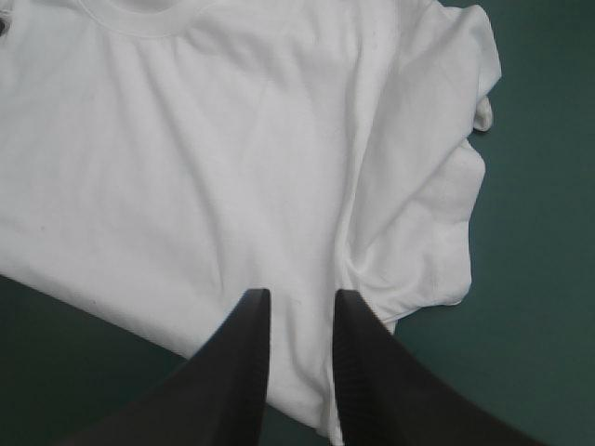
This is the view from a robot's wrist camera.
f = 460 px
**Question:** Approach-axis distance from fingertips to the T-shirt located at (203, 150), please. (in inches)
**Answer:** ~9.1 in

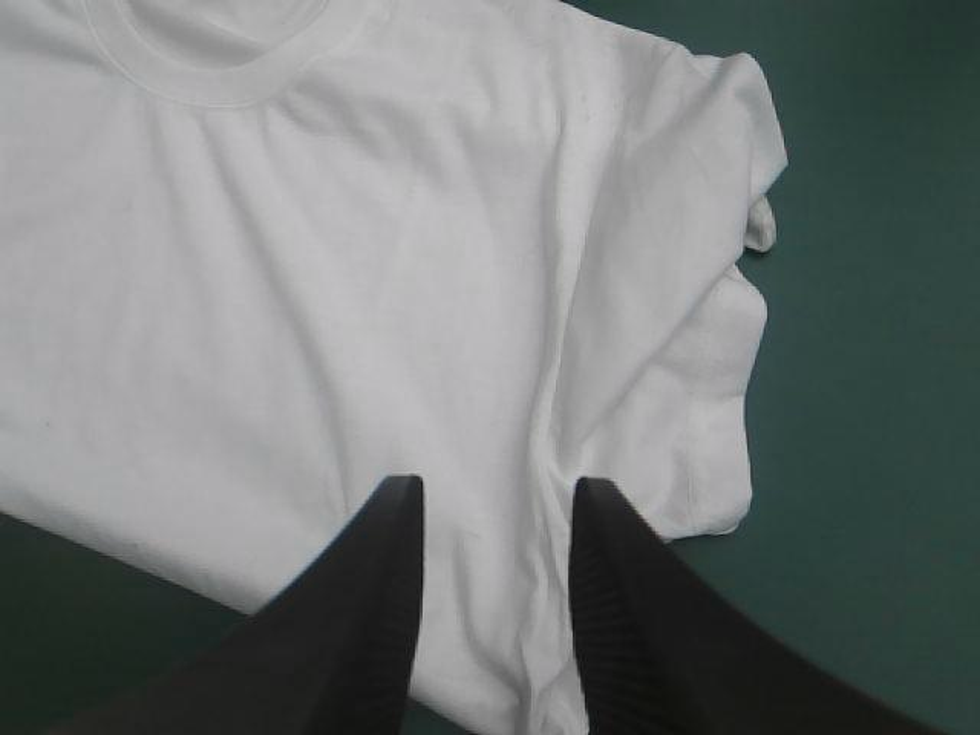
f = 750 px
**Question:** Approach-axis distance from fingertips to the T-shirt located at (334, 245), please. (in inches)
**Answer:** ~9.5 in

